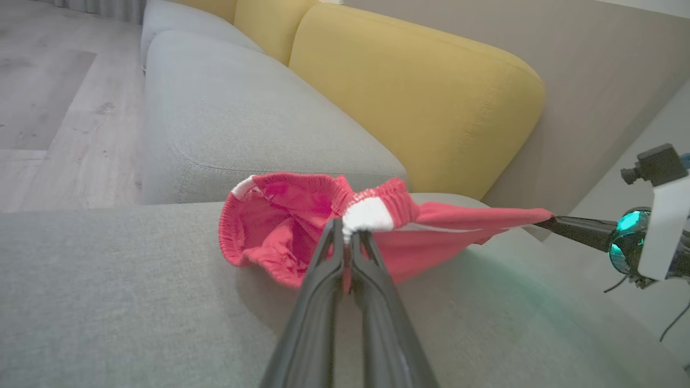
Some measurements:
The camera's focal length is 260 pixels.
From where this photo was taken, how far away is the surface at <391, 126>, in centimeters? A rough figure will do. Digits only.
80

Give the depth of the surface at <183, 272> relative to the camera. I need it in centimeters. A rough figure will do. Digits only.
20

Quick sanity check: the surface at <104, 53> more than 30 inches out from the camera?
yes

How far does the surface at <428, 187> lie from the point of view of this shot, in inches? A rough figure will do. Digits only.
29

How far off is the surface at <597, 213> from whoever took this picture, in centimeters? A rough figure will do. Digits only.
85

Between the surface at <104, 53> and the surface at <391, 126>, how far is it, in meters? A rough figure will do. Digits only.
1.85

